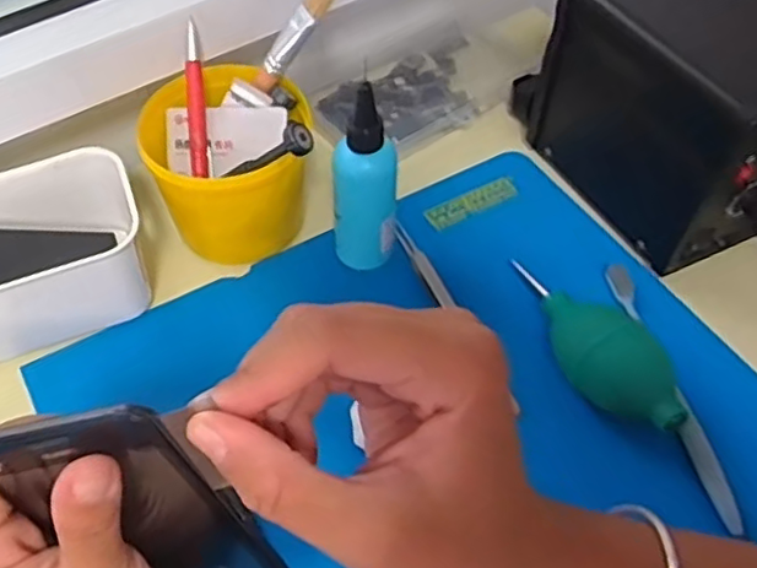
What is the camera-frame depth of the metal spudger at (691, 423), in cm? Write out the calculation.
Opposite edges: (610, 265), (741, 537)
Physical size parallel to the image plane ≈ 17.6 cm
Apparent size = √((741 - 610)² + (537 - 265)²) = 302 px
Focal length ≈ 750 px
Distance from the camera = focal length × physical size / apparent size = 750 × 17.6 / 302 = 43.7 cm
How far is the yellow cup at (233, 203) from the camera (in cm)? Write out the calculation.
Opposite edges: (228, 64), (228, 265)
Physical size parallel to the image plane ≈ 13.8 cm
Apparent size = 265 - 64 = 201 px
Distance from the camera = focal length × physical size / apparent size = 750 × 13.8 / 201 = 51.5 cm
